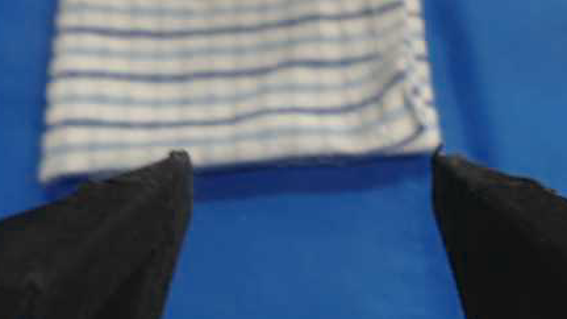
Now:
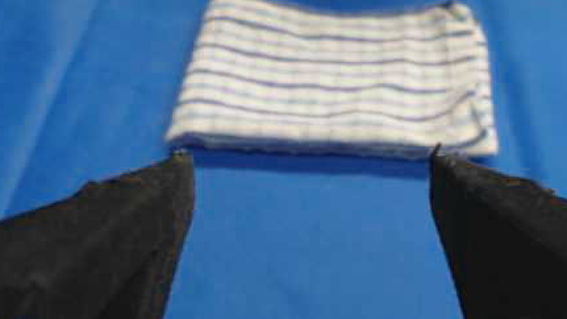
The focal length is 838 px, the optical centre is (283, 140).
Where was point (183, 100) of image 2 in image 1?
[51, 123]
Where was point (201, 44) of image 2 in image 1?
[63, 28]
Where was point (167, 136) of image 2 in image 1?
[40, 177]
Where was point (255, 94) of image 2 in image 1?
[140, 98]
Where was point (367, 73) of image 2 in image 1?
[273, 42]
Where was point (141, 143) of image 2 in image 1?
[11, 183]
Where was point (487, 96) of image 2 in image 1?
[422, 57]
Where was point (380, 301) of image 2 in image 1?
out of view
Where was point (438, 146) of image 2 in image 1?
[369, 154]
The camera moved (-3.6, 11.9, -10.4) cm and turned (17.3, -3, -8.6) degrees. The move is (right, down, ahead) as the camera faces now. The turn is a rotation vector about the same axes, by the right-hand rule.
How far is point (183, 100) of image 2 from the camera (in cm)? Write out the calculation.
In image 1: (51, 123)
Lens distortion: small
Corrected for the turn = (51, 123) rotated by (-17.3, 3, 8.6) degrees = (77, 347)
Shift in y = 347 − 100 = 247 px
Pixels from centre = 347 − 140 = 207 px
Depth = (focal length × move down − pixels from centre × move ahead) ÷ shift = (838 × 11.9 − 207 × (-10.4)) ÷ 247 = (9972.2 − (-2152.8)) ÷ 247 = 12125 ÷ 247 = 49.1 cm
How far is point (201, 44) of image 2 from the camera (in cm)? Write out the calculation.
In image 1: (63, 28)
Lens distortion: small
Corrected for the turn = (63, 28) rotated by (-17.3, 3, 8.6) degrees = (109, 254)
Shift in y = 254 − 44 = 210 px
Pixels from centre = 254 − 140 = 114 px
Depth = (focal length × move down − pixels from centre × move ahead) ÷ shift = (838 × 11.9 − 114 × (-10.4)) ÷ 210 = (9972.2 − (-1185.6)) ÷ 210 = 11157.8 ÷ 210 = 53.1 cm
